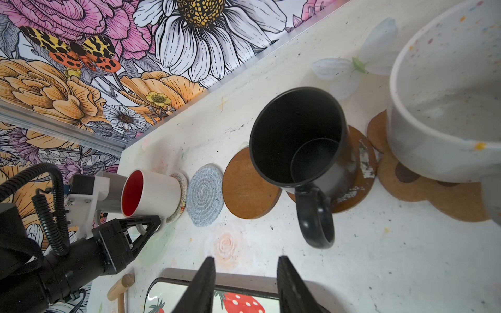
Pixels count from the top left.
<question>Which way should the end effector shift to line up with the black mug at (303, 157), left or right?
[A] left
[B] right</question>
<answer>B</answer>
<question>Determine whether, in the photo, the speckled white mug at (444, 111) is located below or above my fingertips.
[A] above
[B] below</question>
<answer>A</answer>
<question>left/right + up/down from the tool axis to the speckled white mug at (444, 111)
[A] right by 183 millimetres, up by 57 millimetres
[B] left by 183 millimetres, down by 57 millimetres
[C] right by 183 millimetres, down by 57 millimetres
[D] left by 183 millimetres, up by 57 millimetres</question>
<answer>A</answer>
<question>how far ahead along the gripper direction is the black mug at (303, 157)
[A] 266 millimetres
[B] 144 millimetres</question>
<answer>B</answer>
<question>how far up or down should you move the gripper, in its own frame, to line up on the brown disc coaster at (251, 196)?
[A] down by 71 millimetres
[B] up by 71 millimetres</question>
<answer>A</answer>
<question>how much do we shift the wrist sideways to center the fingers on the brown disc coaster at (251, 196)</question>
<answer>right by 12 millimetres</answer>
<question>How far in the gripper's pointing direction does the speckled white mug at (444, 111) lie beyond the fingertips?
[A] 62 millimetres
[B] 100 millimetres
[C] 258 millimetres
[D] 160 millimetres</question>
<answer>B</answer>
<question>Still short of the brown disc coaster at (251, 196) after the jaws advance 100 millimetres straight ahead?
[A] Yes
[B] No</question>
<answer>A</answer>
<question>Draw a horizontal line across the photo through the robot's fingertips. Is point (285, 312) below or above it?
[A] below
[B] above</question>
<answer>A</answer>
